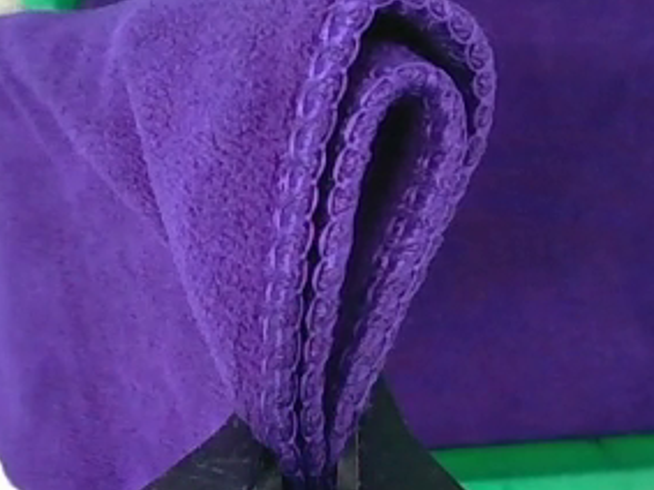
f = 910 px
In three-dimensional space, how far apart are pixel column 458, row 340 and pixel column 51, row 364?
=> ~14 centimeters
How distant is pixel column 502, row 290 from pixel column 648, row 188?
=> ~6 centimeters
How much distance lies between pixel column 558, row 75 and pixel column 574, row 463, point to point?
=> ~13 centimeters
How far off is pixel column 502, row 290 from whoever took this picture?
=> ~31 centimeters
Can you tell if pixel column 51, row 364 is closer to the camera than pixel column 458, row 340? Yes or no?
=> yes
